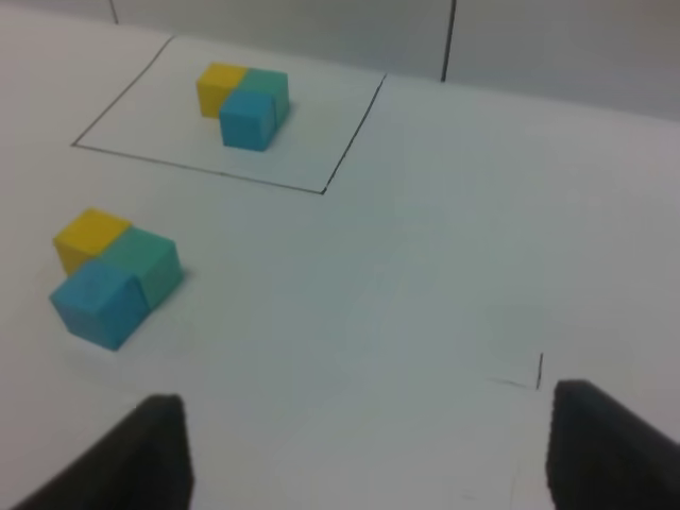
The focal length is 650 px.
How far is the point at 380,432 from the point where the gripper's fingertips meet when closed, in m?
0.30

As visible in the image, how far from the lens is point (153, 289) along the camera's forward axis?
0.46 m

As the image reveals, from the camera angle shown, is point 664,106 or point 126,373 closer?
point 126,373

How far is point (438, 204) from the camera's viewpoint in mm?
555

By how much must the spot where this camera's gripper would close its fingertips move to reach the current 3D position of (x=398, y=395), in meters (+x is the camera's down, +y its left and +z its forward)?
(0.062, -0.035, 0.305)

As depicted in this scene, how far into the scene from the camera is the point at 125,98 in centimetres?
66.5

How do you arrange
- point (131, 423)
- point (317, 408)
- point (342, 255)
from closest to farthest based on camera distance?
point (131, 423)
point (317, 408)
point (342, 255)

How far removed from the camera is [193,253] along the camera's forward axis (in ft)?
1.68

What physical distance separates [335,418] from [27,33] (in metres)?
0.62

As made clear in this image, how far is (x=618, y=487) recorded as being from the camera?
9.3 cm

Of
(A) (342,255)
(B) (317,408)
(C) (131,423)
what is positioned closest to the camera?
(C) (131,423)

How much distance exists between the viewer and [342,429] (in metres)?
0.41

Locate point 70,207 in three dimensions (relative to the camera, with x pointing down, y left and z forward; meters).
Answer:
(-0.040, 0.229, 0.549)

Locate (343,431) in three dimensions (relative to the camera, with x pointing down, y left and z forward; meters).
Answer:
(0.110, -0.001, 0.406)

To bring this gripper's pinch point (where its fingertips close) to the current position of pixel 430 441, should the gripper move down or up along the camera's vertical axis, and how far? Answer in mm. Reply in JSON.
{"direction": "down", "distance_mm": 85}

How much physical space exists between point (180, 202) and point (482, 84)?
335 millimetres

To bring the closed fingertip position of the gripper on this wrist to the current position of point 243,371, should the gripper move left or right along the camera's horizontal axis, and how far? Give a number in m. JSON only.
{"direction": "left", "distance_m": 0.069}

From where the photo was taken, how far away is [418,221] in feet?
1.77

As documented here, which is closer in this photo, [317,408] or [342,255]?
[317,408]

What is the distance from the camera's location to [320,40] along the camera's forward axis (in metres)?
0.70

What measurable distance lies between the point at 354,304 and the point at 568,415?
14.57 inches

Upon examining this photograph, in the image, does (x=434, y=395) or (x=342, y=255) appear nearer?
(x=434, y=395)

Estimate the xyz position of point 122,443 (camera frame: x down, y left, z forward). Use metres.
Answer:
(0.028, 0.032, 0.096)

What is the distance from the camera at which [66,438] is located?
402 mm

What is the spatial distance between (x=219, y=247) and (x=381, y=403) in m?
0.19

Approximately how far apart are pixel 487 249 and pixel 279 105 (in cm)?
24.4
